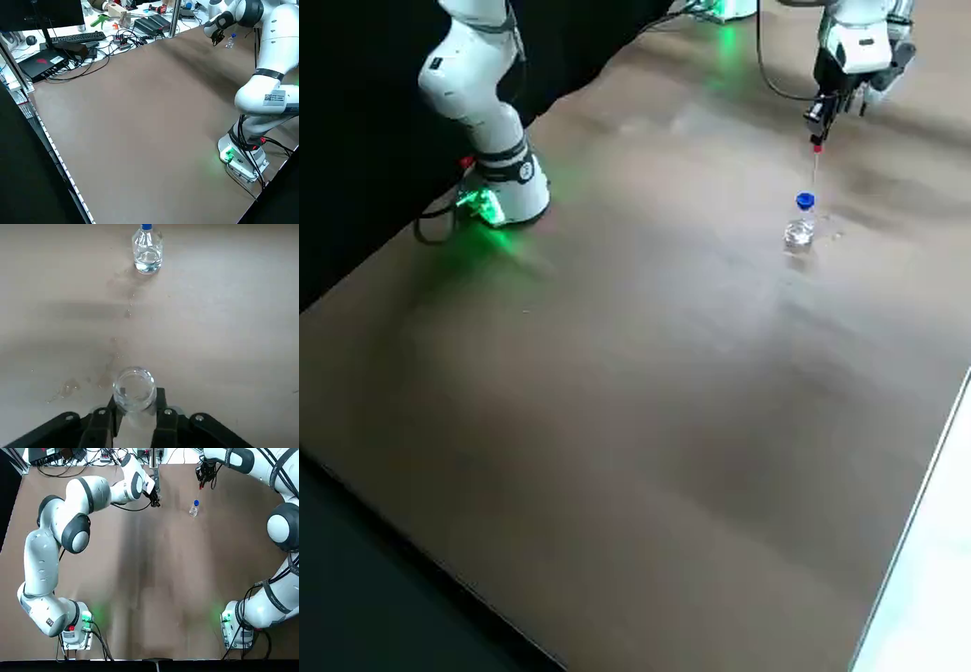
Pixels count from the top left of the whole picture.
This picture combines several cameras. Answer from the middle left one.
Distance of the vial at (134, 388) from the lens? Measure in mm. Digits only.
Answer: 128
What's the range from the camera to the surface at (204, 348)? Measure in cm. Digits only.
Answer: 30.4
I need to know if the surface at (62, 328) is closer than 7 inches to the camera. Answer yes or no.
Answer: no
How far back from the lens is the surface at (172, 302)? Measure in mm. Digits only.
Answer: 343
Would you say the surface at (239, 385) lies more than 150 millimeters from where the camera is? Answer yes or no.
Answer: yes
